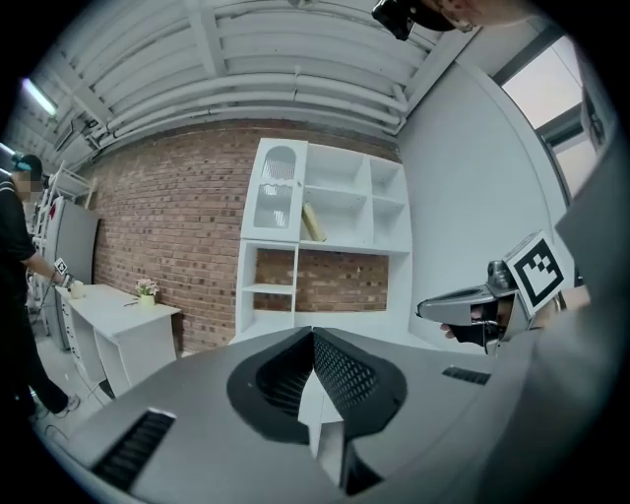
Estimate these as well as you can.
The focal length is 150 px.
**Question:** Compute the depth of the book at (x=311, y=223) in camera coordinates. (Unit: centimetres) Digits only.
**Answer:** 79.5

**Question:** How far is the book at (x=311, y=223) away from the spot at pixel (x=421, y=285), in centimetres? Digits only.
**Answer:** 105.4

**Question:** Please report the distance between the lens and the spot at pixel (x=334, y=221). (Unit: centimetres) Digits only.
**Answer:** 104.9

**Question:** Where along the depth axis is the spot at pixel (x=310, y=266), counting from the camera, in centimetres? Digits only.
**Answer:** 106.9

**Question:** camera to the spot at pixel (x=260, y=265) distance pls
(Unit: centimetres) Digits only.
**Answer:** 101.0

